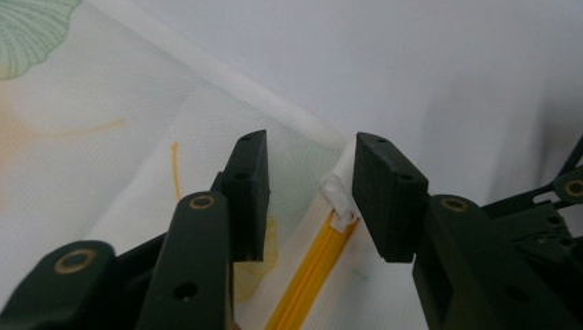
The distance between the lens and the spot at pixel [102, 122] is 0.12 meters.
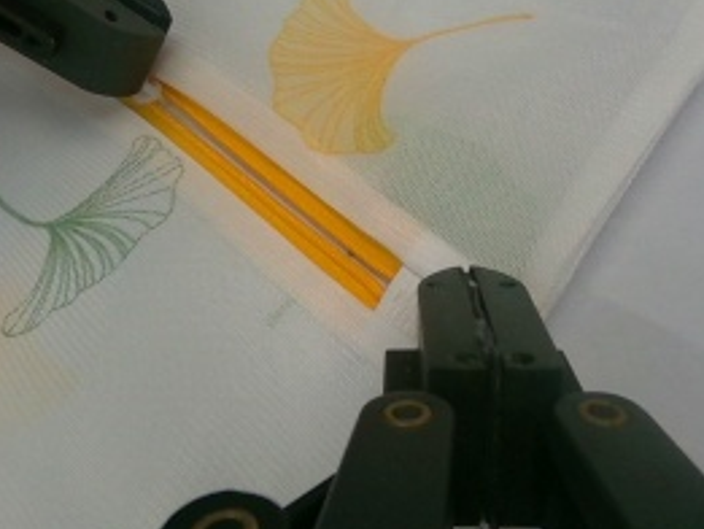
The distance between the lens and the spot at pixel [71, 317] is 0.14 meters.
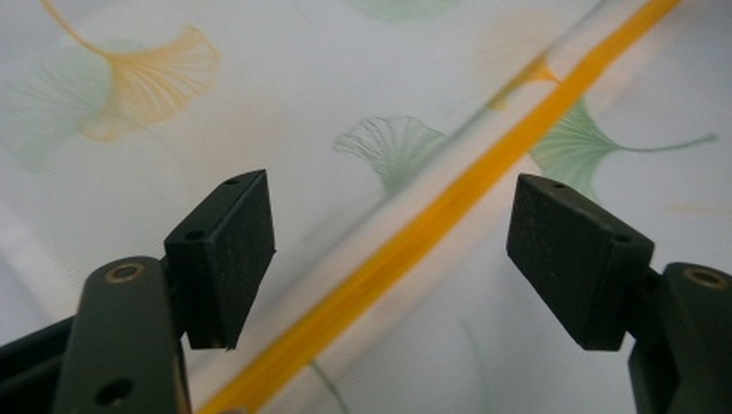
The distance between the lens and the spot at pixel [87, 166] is 0.14 meters.
